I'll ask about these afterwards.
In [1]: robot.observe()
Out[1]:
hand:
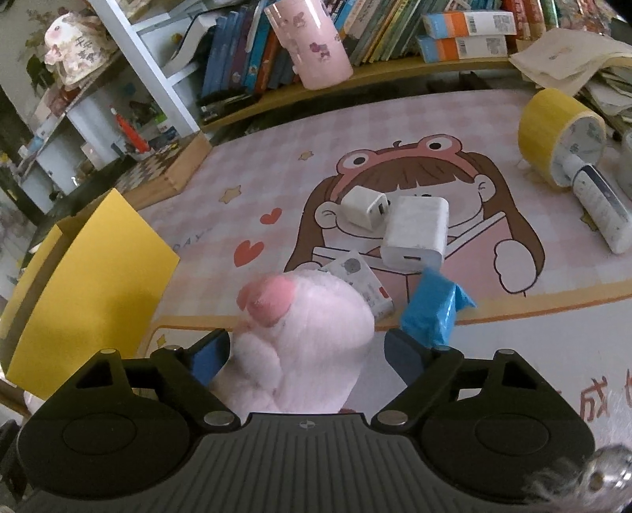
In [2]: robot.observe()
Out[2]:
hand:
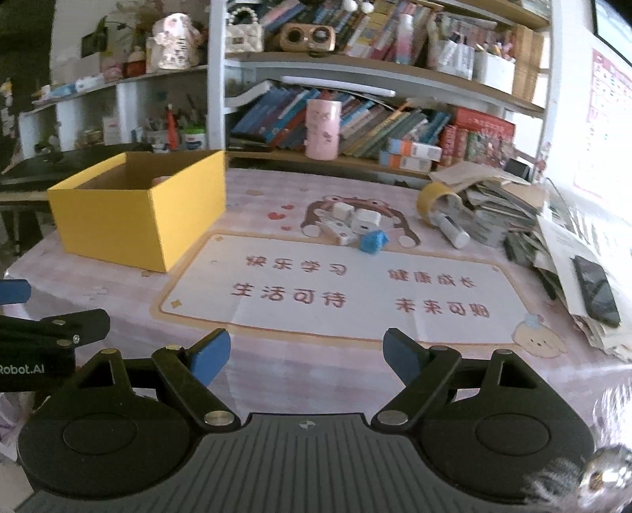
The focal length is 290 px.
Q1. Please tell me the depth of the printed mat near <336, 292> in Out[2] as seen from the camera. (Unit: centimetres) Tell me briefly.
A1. 35.7 centimeters or so.

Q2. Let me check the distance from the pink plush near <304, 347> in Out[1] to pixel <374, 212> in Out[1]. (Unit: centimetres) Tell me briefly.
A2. roughly 14.9 centimeters

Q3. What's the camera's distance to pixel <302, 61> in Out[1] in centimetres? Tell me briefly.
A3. About 37.6 centimeters.

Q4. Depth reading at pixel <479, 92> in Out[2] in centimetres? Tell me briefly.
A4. Estimated at 60.3 centimeters.

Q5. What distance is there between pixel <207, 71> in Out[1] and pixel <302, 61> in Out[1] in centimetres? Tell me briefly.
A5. roughly 23.6 centimeters

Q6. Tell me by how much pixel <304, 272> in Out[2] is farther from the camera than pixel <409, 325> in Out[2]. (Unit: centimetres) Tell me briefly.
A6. by 7.3 centimeters

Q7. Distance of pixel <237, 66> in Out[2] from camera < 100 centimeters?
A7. yes

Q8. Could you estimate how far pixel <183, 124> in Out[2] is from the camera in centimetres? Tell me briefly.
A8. Somewhere near 90.2 centimeters.

